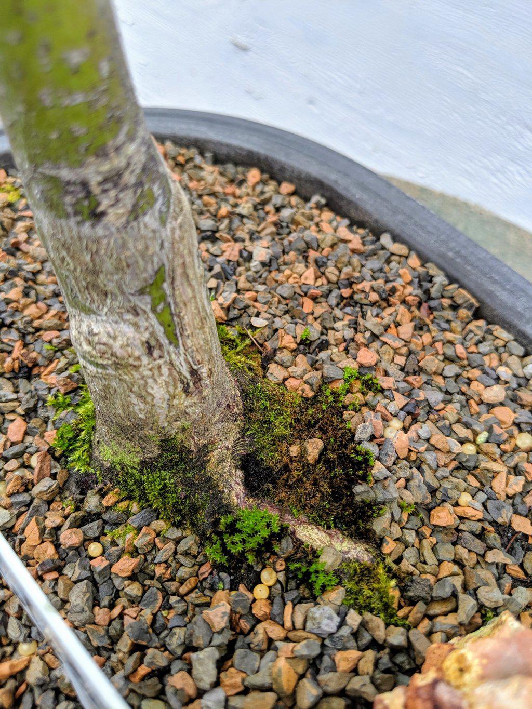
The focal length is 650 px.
What's the minimum gripper opening that fits around the green moss clump located at [296, 427] (centimeters)? Use a full sentence.
The green moss clump located at [296, 427] measures 4.2 centimeters across.

From end to end, how long is the bright green moss located at [167, 482] (centimeters)? Use a full sentence.
Based on the photo, the length of the bright green moss located at [167, 482] is estimated at 3.3 centimeters.

What's the 3D distance the green moss clump located at [296, 427] to the bright green moss located at [167, 482] (centimeters)? Use a full sentence.
As the crow flies, the green moss clump located at [296, 427] to the bright green moss located at [167, 482] is 3.7 centimeters.

